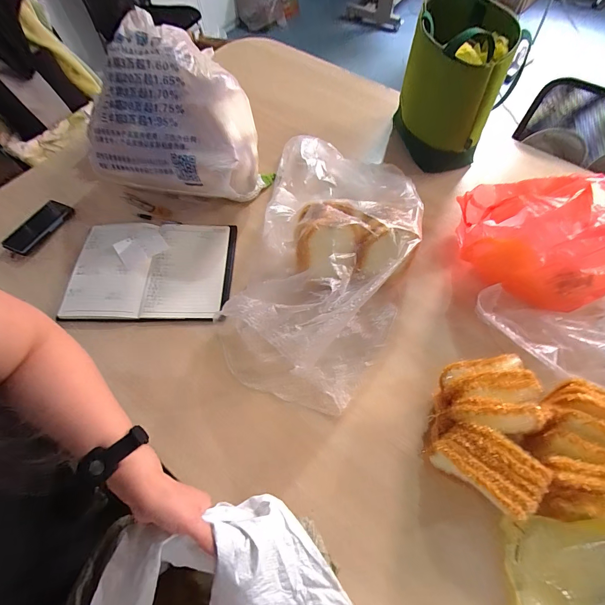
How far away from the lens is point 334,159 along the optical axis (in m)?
0.832

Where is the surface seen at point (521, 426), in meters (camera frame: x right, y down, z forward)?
(0.332, 0.188, 0.495)

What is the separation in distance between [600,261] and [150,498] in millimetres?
798

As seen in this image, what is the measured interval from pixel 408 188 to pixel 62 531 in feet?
2.652

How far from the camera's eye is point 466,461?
47.1 centimetres

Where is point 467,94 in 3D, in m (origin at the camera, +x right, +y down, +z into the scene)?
(0.356, -0.447, 0.703)

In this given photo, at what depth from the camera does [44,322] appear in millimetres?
376

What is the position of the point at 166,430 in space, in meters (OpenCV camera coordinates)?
(-0.248, 0.232, 0.595)

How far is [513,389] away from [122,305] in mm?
756

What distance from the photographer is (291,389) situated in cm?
62.0

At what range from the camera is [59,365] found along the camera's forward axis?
1.202 feet

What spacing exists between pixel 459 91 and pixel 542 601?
0.923 m

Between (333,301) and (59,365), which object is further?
(333,301)

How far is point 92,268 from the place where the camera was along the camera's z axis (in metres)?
0.745

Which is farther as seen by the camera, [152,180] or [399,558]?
[152,180]

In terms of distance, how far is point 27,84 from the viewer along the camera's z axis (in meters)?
1.352

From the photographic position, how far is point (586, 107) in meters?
1.019

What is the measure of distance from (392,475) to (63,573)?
0.508 m

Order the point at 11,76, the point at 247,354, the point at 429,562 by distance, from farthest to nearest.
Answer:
1. the point at 11,76
2. the point at 247,354
3. the point at 429,562

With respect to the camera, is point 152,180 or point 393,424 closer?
point 393,424

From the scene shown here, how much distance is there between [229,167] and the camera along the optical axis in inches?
26.35

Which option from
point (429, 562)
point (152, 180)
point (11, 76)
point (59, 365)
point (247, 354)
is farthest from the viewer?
point (11, 76)

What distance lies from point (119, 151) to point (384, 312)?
0.667m
